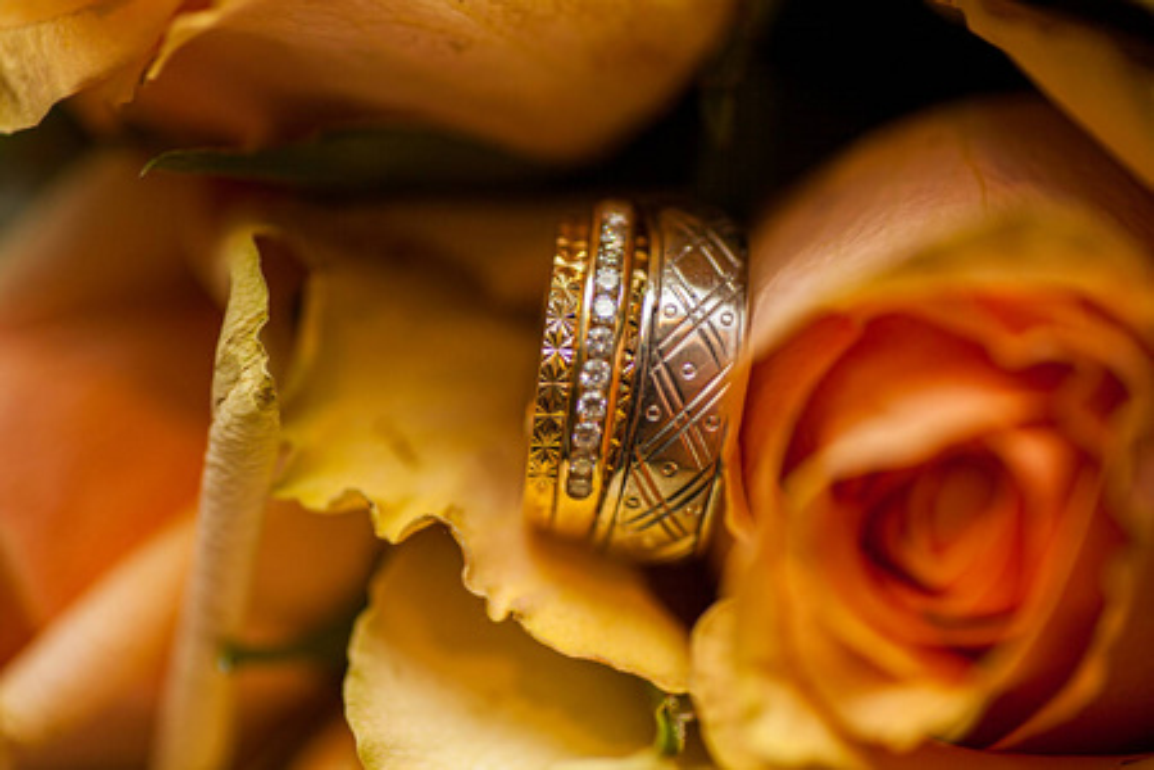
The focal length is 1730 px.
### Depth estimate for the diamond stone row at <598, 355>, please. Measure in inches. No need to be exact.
4in

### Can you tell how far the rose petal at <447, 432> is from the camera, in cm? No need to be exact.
10cm

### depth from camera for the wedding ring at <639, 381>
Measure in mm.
97mm

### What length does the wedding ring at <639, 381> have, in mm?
20mm

